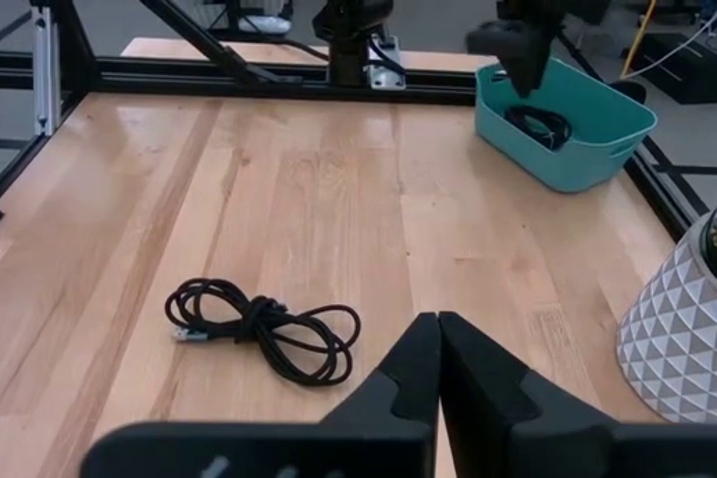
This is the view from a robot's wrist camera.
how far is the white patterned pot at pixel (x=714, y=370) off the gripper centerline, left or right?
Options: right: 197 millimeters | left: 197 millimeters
right: 197 millimeters
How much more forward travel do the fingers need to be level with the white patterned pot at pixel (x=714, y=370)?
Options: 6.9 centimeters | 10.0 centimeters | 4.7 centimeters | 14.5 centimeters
14.5 centimeters
